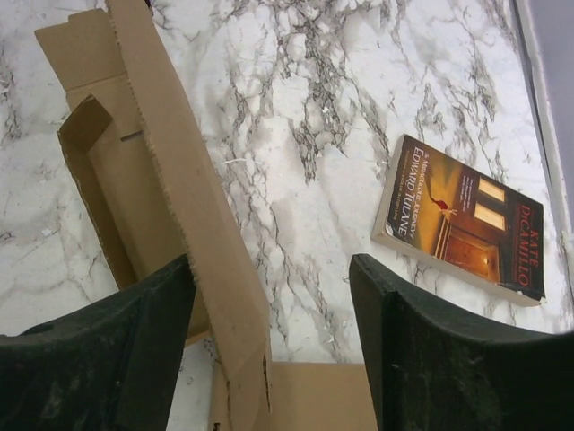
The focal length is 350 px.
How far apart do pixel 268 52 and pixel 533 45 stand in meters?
0.413

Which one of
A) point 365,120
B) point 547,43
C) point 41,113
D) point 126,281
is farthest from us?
point 547,43

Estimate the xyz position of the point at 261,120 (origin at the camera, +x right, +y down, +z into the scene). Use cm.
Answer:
(-2.8, -9.9, 36.4)

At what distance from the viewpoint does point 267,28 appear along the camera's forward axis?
397 mm

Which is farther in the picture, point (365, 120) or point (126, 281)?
point (365, 120)

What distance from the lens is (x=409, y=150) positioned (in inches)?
15.19

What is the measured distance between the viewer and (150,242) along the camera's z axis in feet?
0.975

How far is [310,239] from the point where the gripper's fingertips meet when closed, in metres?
0.197

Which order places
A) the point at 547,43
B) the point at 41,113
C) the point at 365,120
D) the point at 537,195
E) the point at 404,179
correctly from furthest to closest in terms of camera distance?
the point at 547,43 → the point at 537,195 → the point at 365,120 → the point at 404,179 → the point at 41,113

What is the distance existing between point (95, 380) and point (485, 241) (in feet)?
1.301

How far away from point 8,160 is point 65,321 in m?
0.288

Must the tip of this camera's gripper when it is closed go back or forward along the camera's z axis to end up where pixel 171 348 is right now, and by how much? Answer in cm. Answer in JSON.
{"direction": "back", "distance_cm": 3.4}

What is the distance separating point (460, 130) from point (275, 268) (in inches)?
11.55

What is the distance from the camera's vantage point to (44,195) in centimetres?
29.2

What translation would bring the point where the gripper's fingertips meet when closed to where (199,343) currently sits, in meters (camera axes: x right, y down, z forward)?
(-0.068, 0.087, 0.145)

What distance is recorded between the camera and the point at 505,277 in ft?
1.206

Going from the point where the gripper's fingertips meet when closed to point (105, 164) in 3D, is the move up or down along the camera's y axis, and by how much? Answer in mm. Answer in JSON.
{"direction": "up", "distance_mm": 63}

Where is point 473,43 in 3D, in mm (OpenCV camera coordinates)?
(257, -240, 484)

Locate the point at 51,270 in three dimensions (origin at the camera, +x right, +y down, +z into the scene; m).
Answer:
(-0.190, 0.043, 0.279)

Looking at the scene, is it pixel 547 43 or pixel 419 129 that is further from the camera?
pixel 547 43

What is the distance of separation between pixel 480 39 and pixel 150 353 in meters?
0.575

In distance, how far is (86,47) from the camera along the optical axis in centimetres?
28.8

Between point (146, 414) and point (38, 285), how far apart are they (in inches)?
9.44

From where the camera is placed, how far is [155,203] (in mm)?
303

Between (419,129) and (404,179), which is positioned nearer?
(404,179)

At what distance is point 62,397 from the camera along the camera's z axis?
0.199 ft

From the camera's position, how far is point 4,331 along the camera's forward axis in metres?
0.261
